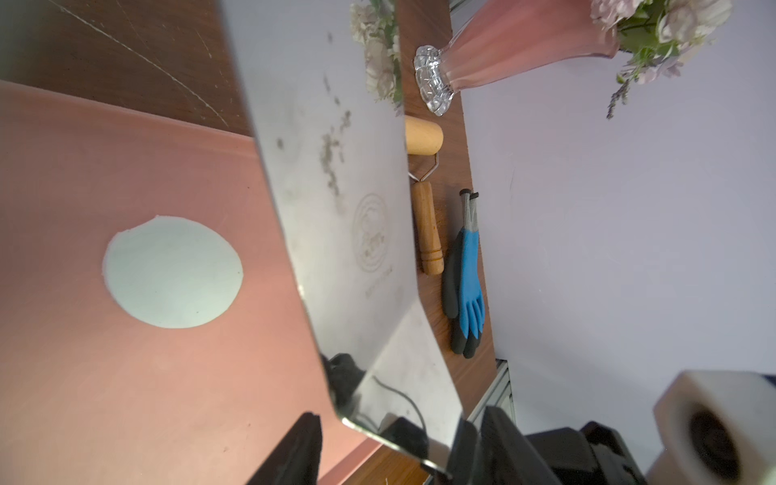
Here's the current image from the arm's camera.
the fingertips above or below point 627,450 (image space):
Above.
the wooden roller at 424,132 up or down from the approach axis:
Up.
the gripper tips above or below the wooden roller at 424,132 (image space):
Below.
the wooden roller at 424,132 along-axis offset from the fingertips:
12.2 inches.
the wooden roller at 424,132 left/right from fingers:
Right by 1.8 inches.
